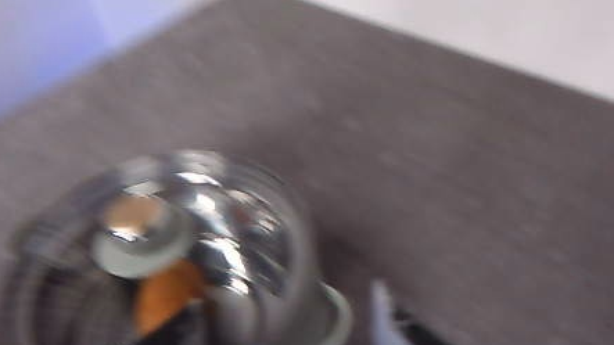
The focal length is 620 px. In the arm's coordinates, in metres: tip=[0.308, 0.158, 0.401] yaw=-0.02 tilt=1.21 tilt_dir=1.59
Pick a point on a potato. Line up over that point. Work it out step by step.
Potato: at (168, 295)
Where the gripper would land: below the image
Gap right in the image ≈ -0.120 m
Gap up in the image ≈ 0.229 m
Image right, in the arm's axes = (cos(yaw), sin(yaw)) = (cos(-0.02), sin(-0.02)) = (1.000, -0.020)
Image up, in the arm's axes = (-sin(yaw), cos(yaw)) = (0.020, 1.000)
Move = gap right * image right + gap up * image up = -0.120 * (1.000, -0.020) + 0.229 * (0.020, 1.000) = (-0.115, 0.231) m
New position = tip + move = (0.308, 0.158) + (-0.115, 0.231) = (0.193, 0.389) m
Length of the move = sqrt((-0.115)^2 + 0.231^2) = 0.258 m
Already lined up (within 0.02 m)? 0.258 >= 0.02, so no
